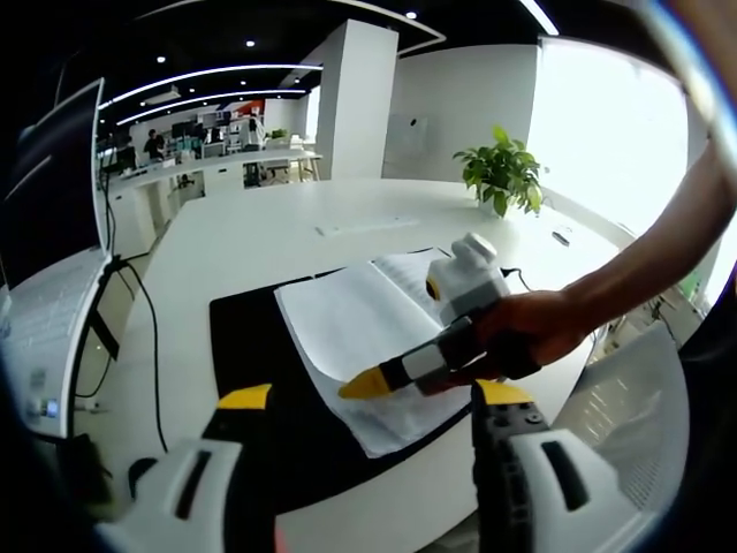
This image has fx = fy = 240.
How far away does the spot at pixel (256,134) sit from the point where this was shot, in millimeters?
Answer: 3505 millimeters
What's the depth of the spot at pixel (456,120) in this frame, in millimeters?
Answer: 2504 millimeters
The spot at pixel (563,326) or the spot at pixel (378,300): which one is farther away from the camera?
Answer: the spot at pixel (378,300)
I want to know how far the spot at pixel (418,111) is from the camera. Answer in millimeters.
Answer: 2923 millimeters
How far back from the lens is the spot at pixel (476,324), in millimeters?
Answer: 188 millimeters
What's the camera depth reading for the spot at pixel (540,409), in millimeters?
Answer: 216 millimeters
